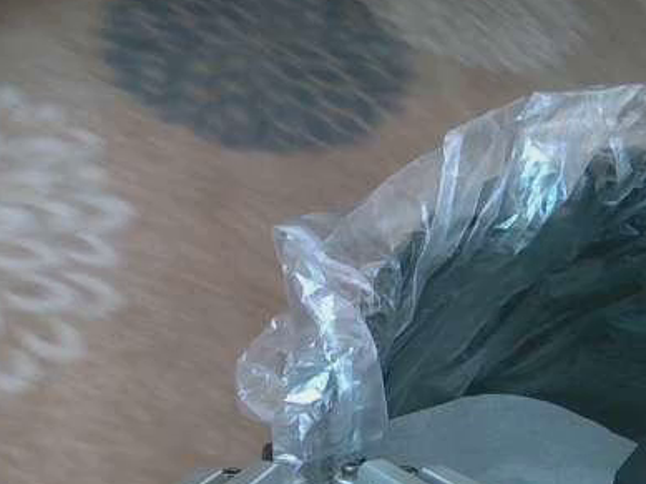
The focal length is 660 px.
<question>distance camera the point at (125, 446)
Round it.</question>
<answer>47 centimeters</answer>
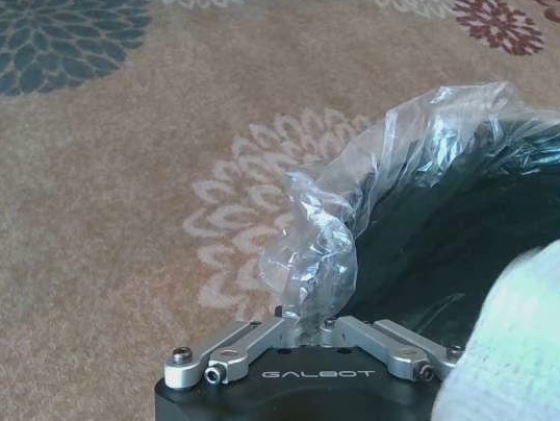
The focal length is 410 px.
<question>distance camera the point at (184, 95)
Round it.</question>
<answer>64 centimeters</answer>
